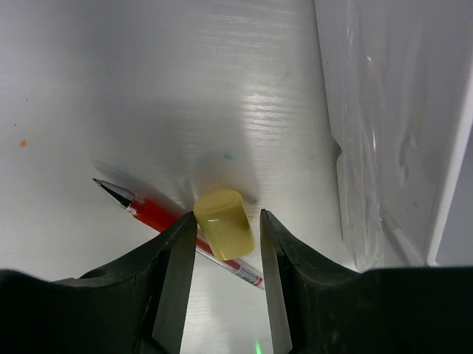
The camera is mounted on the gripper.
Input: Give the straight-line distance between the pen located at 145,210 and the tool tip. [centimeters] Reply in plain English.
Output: The distance from the fingertips to the pen located at 145,210 is 4.1 cm.
